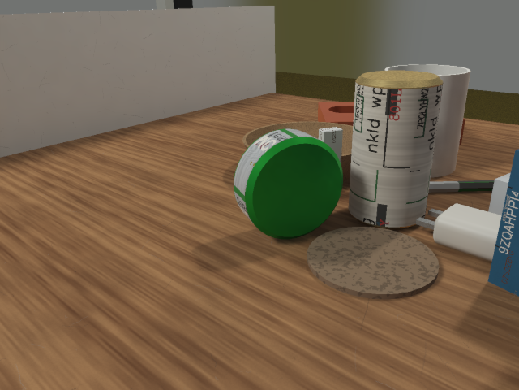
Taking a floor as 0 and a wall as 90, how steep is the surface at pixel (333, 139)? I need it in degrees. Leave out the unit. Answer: 90
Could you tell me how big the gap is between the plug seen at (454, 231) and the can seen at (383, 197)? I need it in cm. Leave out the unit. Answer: 0.3
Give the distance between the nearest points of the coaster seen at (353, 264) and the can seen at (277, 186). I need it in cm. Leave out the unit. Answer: 0.7
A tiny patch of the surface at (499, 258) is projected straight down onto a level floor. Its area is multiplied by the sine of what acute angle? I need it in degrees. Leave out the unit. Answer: 0
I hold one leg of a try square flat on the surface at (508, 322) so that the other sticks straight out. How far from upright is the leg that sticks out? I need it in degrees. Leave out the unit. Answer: 0
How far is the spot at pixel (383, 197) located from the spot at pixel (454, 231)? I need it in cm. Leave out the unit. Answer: 5.9
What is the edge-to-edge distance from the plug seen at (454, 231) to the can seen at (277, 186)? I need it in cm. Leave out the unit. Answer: 6.3
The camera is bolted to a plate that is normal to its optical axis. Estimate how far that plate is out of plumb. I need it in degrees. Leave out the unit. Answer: 23
